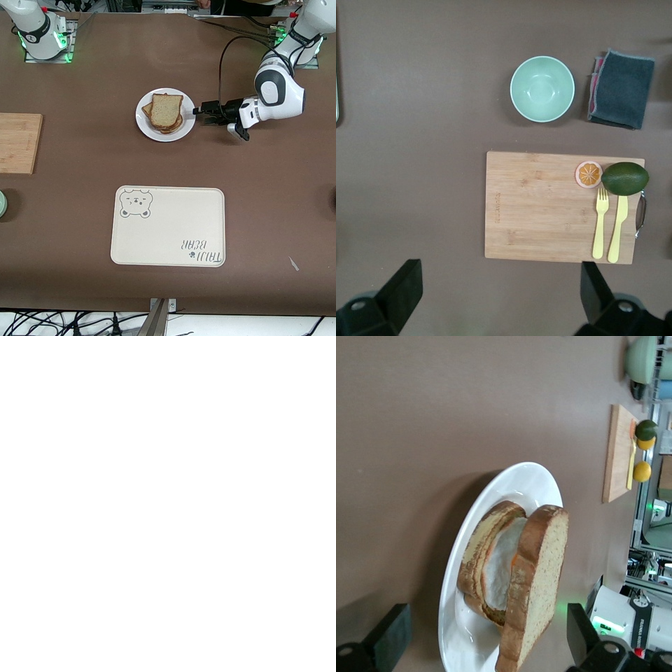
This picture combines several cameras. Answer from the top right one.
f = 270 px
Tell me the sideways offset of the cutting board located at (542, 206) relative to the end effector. Around 0.058 metres right.
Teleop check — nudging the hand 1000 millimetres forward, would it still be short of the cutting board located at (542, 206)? no
